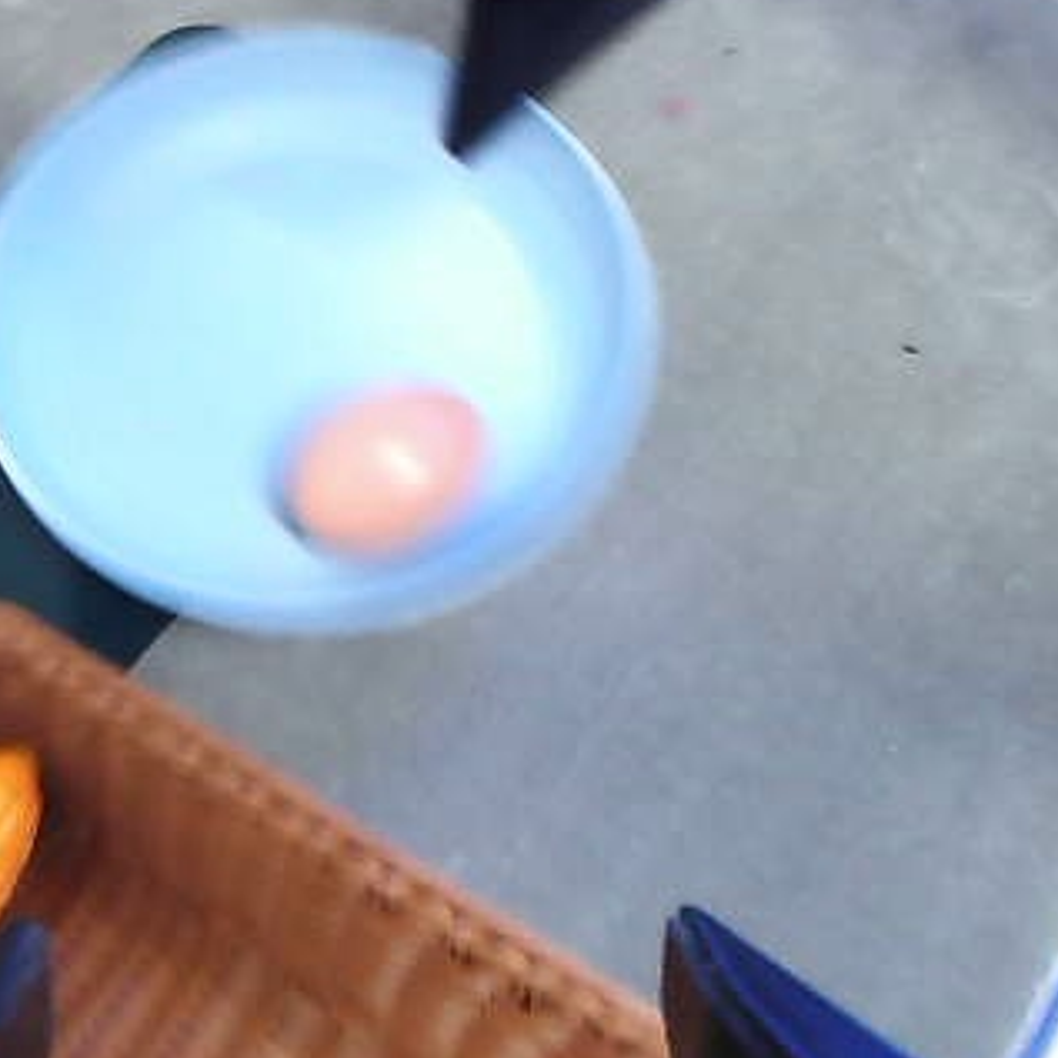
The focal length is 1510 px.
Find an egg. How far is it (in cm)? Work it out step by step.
Location: (385, 472)
Edges: (288, 470), (482, 470)
Apparent size = 482 - 288 = 194 px
Physical size: about 5.7 cm
Depth = focal length * physical size / apparent size = 1510 * 5.7 / 194 = 44.4 cm
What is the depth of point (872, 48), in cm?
61.0
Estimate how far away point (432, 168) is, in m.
0.488
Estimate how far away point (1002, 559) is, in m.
0.507
